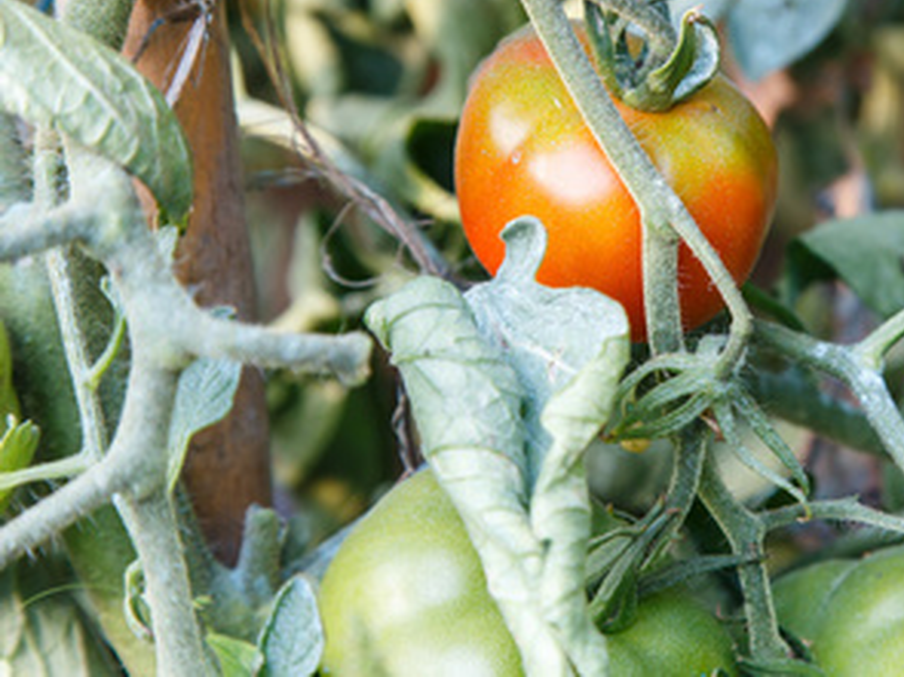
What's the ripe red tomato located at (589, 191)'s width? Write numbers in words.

six centimetres

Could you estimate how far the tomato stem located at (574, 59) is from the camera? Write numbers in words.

forty-one centimetres

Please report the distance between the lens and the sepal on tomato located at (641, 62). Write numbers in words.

forty-four centimetres

